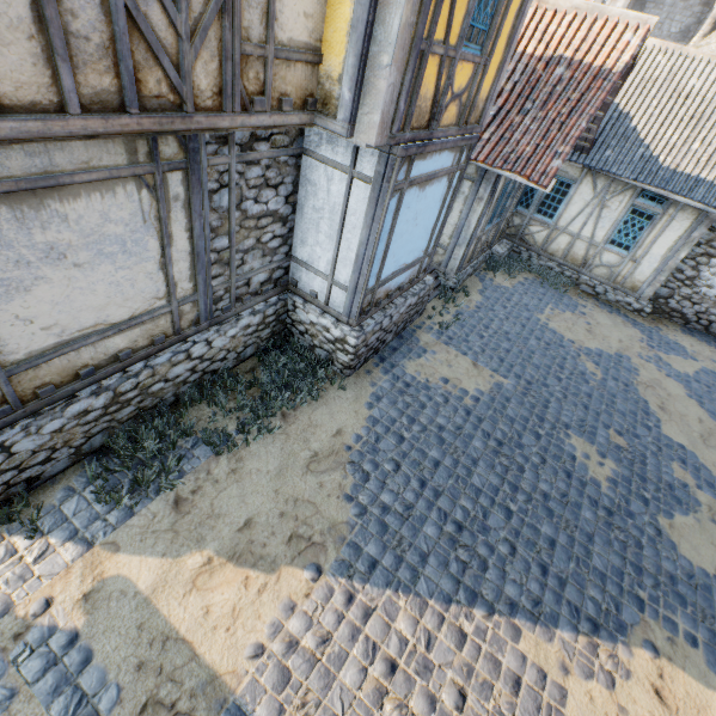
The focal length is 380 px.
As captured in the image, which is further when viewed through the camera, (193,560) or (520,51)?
(520,51)

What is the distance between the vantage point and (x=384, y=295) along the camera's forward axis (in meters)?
7.44

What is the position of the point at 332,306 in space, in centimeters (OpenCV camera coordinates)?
(-46, -94, 696)

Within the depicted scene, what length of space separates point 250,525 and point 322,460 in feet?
4.54

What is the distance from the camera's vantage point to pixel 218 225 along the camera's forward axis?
206 inches

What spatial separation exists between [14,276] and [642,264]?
1475 cm

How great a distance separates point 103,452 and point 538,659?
6.14 metres

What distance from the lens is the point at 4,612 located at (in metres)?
3.87

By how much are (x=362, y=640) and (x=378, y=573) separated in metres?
0.74

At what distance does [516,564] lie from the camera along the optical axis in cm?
534

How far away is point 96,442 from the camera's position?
5.18 metres

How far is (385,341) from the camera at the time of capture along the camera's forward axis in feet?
26.7

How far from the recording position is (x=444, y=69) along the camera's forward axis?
5.05 meters

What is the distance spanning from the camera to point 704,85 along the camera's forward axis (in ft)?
34.3

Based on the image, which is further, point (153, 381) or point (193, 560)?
point (153, 381)

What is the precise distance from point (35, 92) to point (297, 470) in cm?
481

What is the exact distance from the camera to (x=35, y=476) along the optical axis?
467cm

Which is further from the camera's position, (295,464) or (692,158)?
(692,158)

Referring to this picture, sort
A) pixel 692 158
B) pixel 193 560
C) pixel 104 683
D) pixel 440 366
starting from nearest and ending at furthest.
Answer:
pixel 104 683 → pixel 193 560 → pixel 440 366 → pixel 692 158

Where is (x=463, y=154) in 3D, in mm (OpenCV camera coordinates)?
(1925, -3725, 6987)

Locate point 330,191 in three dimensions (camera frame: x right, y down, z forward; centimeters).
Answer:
(-42, -255, 587)

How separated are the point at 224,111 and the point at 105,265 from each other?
2.08 meters

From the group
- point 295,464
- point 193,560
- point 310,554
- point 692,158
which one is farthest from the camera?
point 692,158
